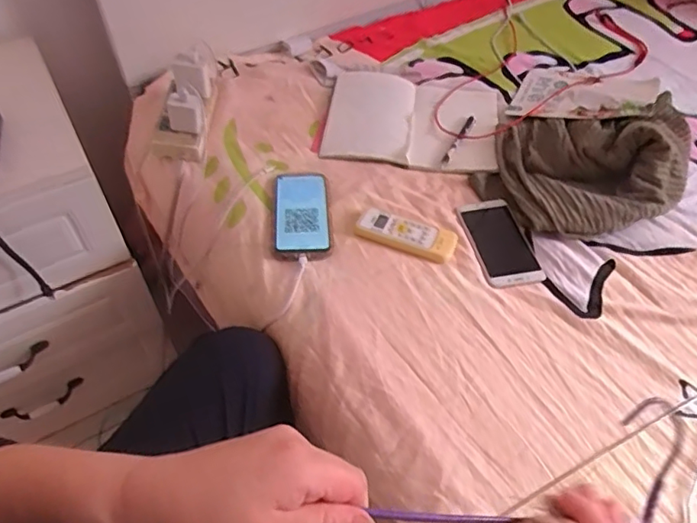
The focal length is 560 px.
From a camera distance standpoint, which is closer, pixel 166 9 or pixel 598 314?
pixel 598 314

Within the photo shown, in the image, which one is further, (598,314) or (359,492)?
(598,314)

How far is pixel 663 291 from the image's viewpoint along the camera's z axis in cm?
69.7

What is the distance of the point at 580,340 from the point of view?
656 millimetres

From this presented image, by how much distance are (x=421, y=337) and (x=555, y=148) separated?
37.6 cm

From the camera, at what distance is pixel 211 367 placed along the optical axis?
26.28 inches

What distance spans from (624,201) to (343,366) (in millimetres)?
420

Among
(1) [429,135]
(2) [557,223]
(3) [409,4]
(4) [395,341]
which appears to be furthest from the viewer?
(3) [409,4]

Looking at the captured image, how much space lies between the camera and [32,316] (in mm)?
791

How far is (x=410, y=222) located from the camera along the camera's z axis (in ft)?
2.495

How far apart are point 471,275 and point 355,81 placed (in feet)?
1.364

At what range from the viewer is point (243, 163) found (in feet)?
2.724

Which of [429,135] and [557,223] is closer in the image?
[557,223]

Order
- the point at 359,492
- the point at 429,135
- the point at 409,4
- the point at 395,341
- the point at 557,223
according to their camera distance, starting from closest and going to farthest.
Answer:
1. the point at 359,492
2. the point at 395,341
3. the point at 557,223
4. the point at 429,135
5. the point at 409,4

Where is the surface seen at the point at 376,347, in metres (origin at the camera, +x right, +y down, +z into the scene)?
(0.031, 0.097, 0.632)

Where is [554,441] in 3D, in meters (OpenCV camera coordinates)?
(0.214, 0.188, 0.587)

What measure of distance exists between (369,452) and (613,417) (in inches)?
10.34

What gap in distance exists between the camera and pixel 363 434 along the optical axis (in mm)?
587

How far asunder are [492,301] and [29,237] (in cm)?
60.0

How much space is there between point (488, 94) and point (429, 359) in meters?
0.526

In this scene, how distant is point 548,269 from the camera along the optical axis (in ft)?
2.360

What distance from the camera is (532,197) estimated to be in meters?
0.754

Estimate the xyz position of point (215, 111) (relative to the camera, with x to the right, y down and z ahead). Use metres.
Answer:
(-0.214, -0.240, 0.884)
